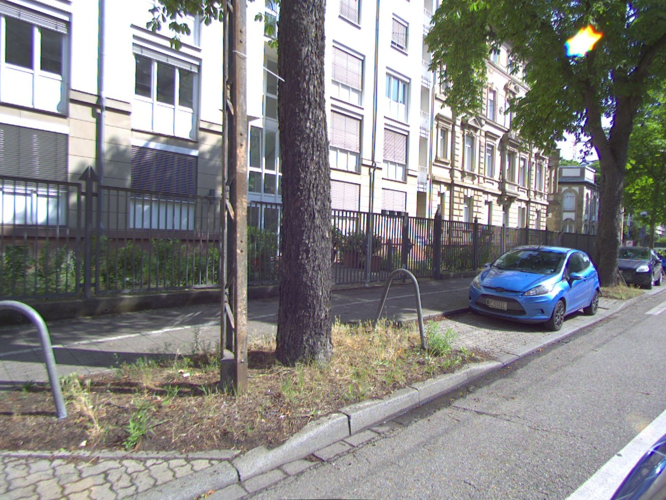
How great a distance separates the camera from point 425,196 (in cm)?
2368

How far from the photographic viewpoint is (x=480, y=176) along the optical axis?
1092 inches

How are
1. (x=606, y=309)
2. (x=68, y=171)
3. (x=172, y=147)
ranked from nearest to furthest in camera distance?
(x=606, y=309) → (x=68, y=171) → (x=172, y=147)

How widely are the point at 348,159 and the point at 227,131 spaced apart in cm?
1598

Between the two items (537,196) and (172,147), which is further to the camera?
(537,196)

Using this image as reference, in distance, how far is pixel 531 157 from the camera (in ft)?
112

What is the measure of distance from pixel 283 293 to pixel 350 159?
15.8 m

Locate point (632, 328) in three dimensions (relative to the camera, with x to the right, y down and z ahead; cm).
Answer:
(561, 141, 780)

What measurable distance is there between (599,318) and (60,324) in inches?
394

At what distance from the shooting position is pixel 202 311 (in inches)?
279

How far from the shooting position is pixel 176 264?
36.9 feet

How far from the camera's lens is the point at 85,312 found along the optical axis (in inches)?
252

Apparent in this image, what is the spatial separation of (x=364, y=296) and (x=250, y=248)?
6.05 m

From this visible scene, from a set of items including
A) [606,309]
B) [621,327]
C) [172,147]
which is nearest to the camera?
[621,327]

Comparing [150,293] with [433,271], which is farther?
[433,271]

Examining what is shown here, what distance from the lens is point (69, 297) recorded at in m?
6.48

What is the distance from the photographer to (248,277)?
3484 millimetres

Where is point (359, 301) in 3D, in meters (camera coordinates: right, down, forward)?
(0.55, 1.02, 8.54)

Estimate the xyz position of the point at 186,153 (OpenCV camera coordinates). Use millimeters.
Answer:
(-4847, -3070, 13582)

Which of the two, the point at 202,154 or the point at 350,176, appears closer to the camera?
the point at 202,154

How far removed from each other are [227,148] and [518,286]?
19.6ft

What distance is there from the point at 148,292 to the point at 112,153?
5744mm

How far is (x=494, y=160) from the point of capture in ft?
97.0
